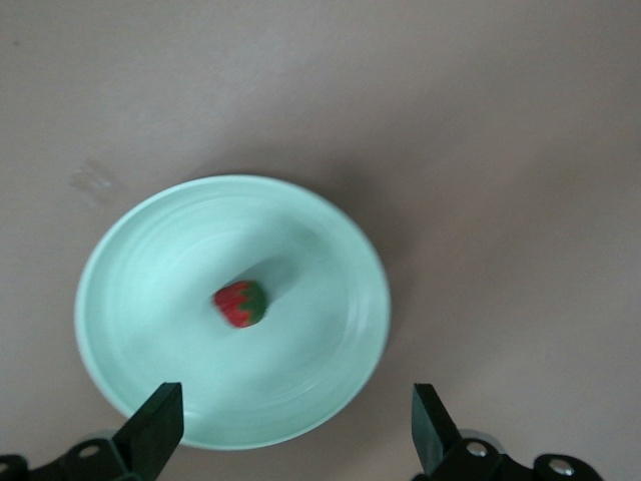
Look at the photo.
I'd like the distance from the camera to the plate near (341, 291).
Answer:
Roughly 27.5 cm.
How long would a straight line from the spot at pixel (237, 300) to the plate near (341, 291) be?
Answer:
Roughly 7.3 cm.
Say how much deeper the spot at pixel (429, 207) sits than the spot at pixel (555, 457).
Answer:
Roughly 17.7 cm.
